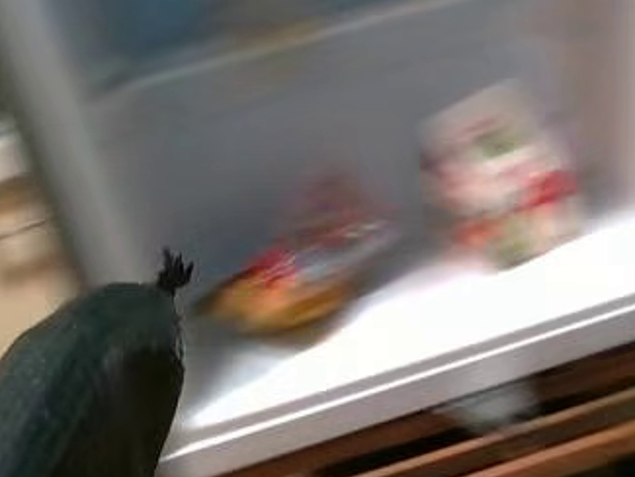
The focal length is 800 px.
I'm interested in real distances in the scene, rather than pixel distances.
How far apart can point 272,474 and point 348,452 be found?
0.045 meters

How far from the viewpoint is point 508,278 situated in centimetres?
49.8

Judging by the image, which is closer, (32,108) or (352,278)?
(32,108)

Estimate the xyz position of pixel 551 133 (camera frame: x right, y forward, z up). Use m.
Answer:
(0.156, 0.514, 0.069)

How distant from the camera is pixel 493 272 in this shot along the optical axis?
20.03 inches

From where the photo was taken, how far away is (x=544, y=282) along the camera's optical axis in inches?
19.07

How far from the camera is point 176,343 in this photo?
9.8 centimetres

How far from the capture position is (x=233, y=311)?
1.683 ft

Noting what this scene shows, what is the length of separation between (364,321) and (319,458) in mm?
87

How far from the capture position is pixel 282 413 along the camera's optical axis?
0.440 metres

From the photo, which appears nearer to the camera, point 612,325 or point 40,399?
point 40,399

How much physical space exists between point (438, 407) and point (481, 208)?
0.138 m

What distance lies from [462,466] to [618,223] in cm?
20.9

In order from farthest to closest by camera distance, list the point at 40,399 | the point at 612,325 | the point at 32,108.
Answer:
the point at 612,325 → the point at 32,108 → the point at 40,399

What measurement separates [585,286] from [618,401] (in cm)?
7.5

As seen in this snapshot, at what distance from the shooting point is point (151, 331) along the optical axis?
0.088m

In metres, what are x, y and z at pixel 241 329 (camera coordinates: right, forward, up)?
(-0.048, 0.508, -0.058)

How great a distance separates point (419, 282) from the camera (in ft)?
1.699

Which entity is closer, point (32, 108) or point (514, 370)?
point (32, 108)

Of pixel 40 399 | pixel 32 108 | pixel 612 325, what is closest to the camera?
pixel 40 399

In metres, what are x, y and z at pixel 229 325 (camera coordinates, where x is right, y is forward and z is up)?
(-0.056, 0.513, -0.056)

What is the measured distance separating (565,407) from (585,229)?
0.137 metres

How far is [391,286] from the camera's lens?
52.2 cm
